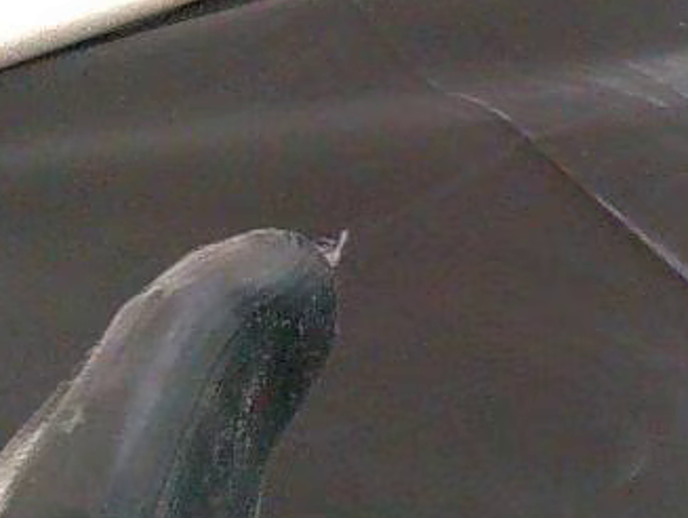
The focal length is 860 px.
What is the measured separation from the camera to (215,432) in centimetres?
7.1

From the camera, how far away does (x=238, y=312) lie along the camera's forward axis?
0.249 ft

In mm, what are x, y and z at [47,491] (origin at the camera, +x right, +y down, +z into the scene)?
(-19, 15, 61)

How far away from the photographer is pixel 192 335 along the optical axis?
7.2 cm

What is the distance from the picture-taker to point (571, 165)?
0.28m

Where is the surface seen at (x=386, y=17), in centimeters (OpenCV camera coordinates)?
(2.1, -11.5, 40.6)

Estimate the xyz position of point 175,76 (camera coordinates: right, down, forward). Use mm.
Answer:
(-76, -84, 406)

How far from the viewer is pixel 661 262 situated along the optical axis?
9.33 inches

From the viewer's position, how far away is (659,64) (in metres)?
0.32

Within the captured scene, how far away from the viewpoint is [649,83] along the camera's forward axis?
0.31 m

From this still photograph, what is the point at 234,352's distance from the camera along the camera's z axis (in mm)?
73

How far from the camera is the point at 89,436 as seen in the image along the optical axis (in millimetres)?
64
